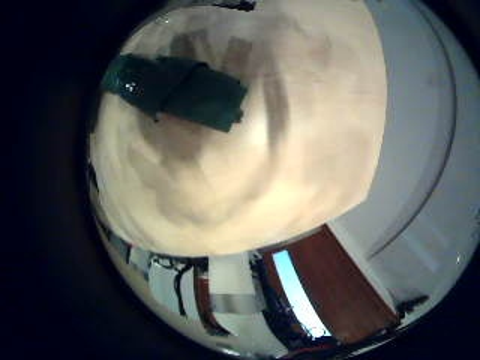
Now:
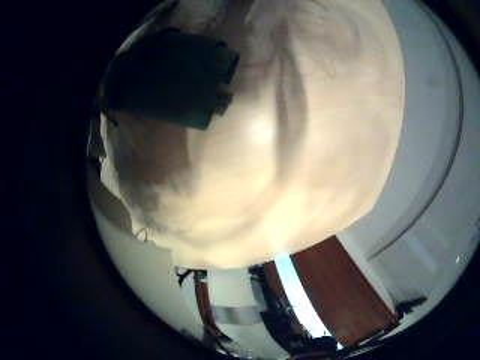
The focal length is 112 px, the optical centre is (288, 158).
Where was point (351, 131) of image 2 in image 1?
[331, 124]
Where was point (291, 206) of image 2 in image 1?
[284, 186]
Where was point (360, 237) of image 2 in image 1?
[359, 236]
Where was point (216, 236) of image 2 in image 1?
[220, 214]
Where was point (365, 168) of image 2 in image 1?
[348, 157]
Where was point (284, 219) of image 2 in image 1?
[278, 199]
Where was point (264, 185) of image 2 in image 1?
[262, 164]
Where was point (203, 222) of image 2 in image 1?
[209, 200]
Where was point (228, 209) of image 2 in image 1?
[232, 185]
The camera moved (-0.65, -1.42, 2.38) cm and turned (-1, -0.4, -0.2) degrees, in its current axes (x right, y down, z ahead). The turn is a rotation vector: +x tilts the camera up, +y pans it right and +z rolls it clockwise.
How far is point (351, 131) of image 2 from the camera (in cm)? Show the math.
Match in image 1: (331, 124)
Lens distortion: too large to triangulate
Depth by eye ~ 7.9 cm
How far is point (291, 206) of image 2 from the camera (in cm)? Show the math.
Match in image 1: (284, 186)
Lens distortion: small
Without the rotation = (284, 186) rotated by (1, 0.4, 0.2) degrees = (285, 184)
Parallax in y = 184 - 206 = -22 px
Pixels from centre = 184 - 158 = 26 px
Depth = (focal length * move down - pixels from centre * move ahead) / parallax = (112 * (-1.42) - 26 * 2.38) / (-22) = (-159.04 - 61.88) / (-22) = -220.92 / (-22) = 10.0 cm
